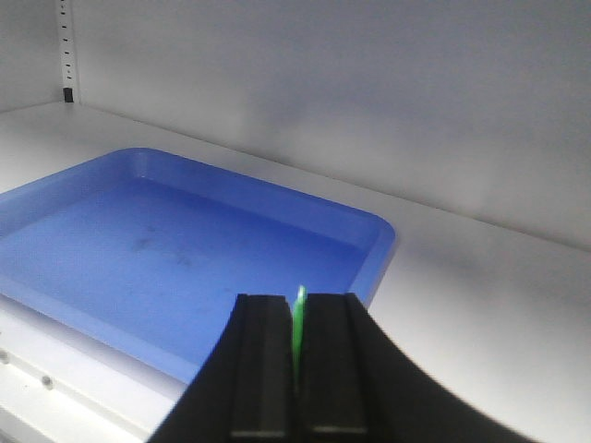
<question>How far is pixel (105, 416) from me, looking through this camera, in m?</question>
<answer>0.263 m.</answer>
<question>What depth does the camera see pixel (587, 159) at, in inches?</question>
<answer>18.9 in.</answer>
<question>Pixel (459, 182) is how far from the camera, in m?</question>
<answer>0.546 m.</answer>
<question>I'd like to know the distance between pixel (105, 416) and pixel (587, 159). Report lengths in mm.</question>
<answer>498 mm.</answer>
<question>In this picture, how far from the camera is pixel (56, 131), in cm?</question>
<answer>63.5 cm.</answer>
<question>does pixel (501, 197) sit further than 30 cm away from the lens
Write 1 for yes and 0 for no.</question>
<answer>1</answer>
